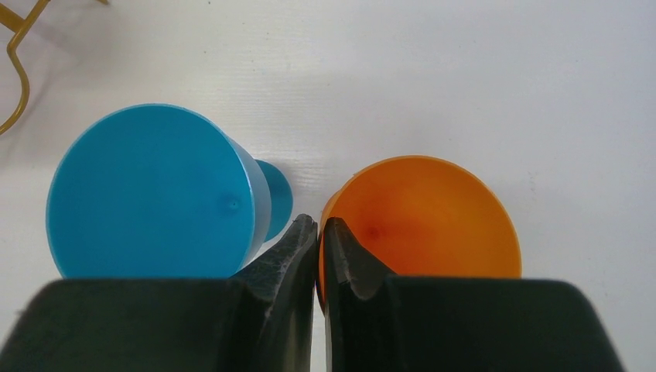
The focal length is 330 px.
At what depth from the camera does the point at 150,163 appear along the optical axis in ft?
0.538

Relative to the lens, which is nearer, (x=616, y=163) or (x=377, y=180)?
(x=377, y=180)

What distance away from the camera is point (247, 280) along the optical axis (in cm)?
7.8

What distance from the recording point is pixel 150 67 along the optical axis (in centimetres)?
29.5

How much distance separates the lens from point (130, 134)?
5.52 inches

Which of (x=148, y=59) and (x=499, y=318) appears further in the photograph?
(x=148, y=59)

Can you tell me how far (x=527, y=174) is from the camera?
0.981 feet

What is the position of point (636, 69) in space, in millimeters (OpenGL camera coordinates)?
(287, 106, -305)

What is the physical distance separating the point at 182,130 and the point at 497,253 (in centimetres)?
15.1

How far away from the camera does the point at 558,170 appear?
300 millimetres

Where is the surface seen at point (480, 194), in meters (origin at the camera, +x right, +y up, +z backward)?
(0.067, -0.005, -0.145)

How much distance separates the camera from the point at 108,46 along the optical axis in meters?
0.295

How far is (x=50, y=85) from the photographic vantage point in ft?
0.958

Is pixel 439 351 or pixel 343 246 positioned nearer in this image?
pixel 439 351

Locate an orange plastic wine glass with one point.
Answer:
(425,217)

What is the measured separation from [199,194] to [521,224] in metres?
0.272

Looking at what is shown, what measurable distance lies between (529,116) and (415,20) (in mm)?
135

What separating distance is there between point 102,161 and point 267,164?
159 mm

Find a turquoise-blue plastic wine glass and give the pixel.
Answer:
(147,194)
